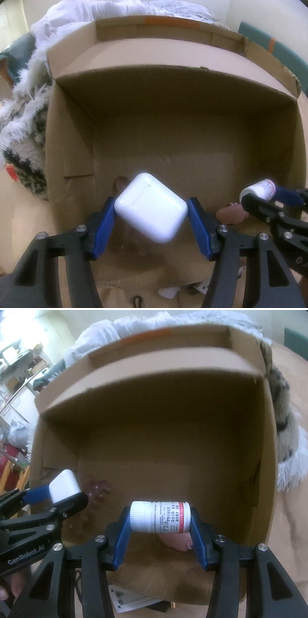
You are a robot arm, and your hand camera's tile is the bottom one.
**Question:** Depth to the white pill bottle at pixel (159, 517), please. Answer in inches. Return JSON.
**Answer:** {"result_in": 4.1}

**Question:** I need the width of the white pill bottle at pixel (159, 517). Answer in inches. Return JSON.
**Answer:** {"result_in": 1.0}

